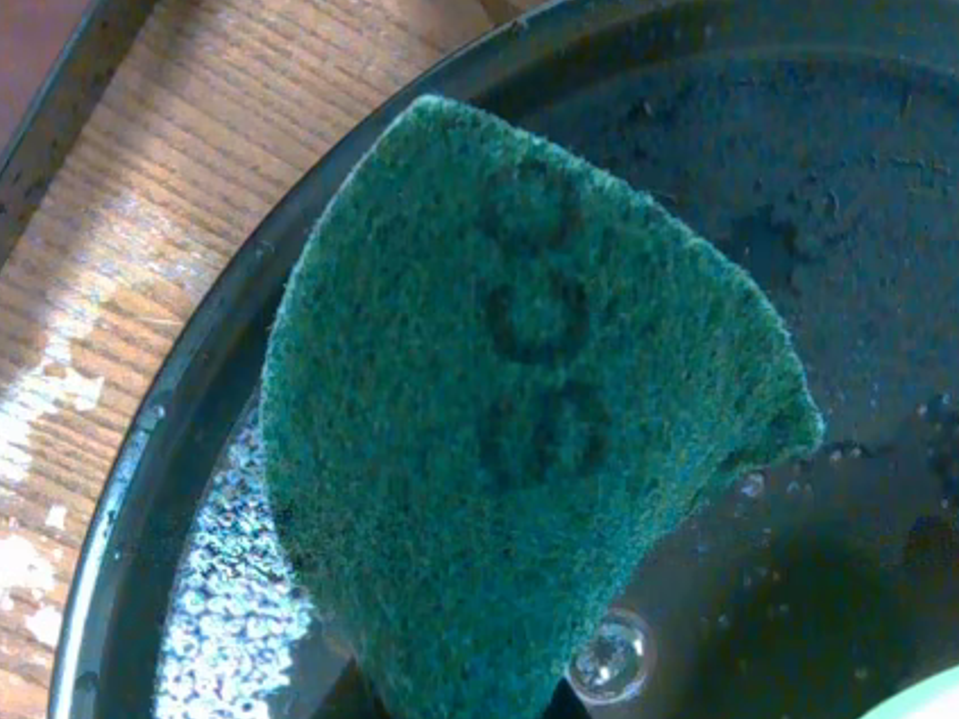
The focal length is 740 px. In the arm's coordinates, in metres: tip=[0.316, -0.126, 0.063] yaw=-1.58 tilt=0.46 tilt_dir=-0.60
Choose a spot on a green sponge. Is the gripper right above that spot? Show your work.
Green sponge: at (531, 370)
Spot straight below the gripper: (442, 656)
Gap right in the picture: about 0.003 m
Gap up in the picture: about 0.038 m
Picture right, in the arm's axes = (cos(yaw), sin(yaw)) = (cos(-1.58), sin(-1.58)) = (-0.009, -1.000)
Picture up, in the arm's axes = (-sin(yaw), cos(yaw)) = (1.000, -0.009)
Move = gap right * picture right + gap up * picture up = 0.003 * (-0.009, -1.000) + 0.038 * (1.000, -0.009) = (0.038, -0.003) m
Goal = tip + move = (0.316, -0.126) + (0.038, -0.003) = (0.354, -0.129) m
Length of the move = sqrt(0.038^2 + (-0.003)^2) = 0.038 m
Lined up (within 0.02 m)? 0.038 >= 0.02, so no
